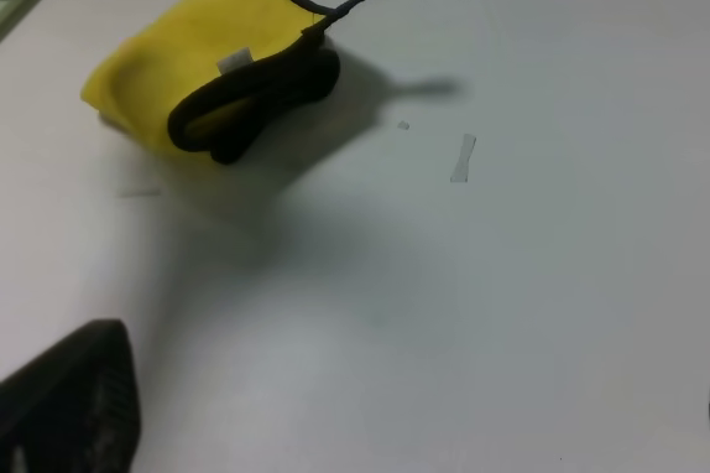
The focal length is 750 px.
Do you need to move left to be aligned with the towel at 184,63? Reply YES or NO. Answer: YES
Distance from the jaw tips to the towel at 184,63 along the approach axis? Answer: 0.349 m
